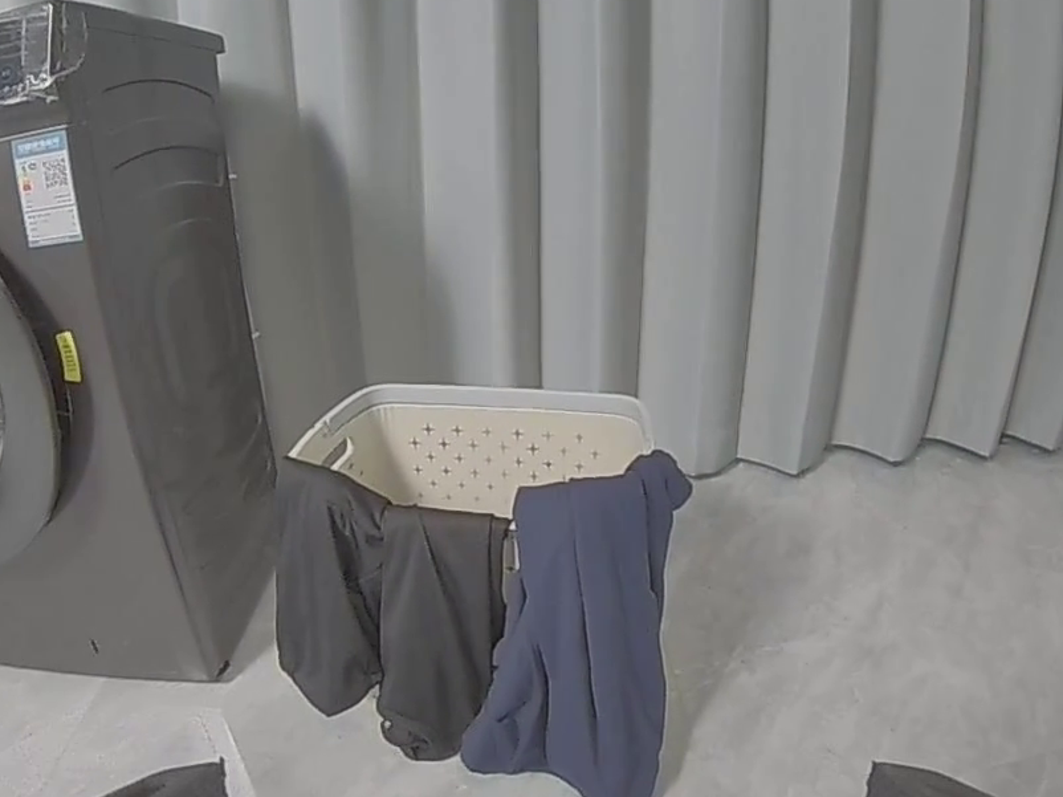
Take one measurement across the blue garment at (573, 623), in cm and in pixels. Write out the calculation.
Real size ≈ 15.1 cm
Edge pixels: (506, 609), (660, 643)
Apparent size = √((660 - 506)² + (643 - 609)²) = 158 px
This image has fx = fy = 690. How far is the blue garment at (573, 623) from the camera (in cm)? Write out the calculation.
Distance = focal length · real size / apparent size = 690 · 15.1 / 158 = 65.9 cm
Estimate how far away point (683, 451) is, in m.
1.31
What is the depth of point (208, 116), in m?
0.85
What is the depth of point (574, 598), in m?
0.60
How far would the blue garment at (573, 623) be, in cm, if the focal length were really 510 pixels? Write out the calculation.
Distance = focal length · real size / apparent size = 510 · 15.1 / 158 = 48.7 cm
